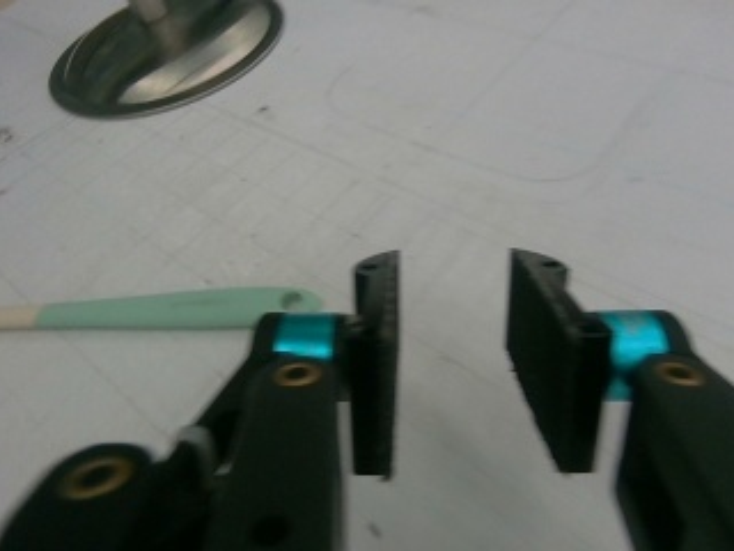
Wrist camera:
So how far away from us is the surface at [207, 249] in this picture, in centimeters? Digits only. 20.7
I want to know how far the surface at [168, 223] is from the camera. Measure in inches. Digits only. 8.7
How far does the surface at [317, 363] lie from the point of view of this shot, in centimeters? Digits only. 7.4
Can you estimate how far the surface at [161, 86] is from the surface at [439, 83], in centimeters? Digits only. 15.7
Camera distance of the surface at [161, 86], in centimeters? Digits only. 28.8
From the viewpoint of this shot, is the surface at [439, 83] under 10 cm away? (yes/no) no
